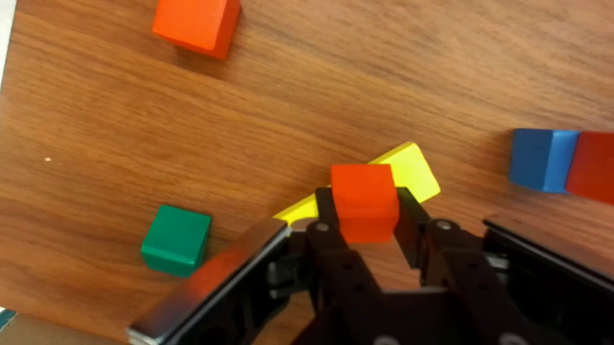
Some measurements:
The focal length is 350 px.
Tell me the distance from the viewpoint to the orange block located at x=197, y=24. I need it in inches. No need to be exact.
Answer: 6
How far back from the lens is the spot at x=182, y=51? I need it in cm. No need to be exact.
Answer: 19
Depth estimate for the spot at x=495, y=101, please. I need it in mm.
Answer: 196
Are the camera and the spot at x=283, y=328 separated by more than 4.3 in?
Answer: Yep.
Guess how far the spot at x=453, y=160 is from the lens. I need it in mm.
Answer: 201
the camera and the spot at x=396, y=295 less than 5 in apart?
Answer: Yep.
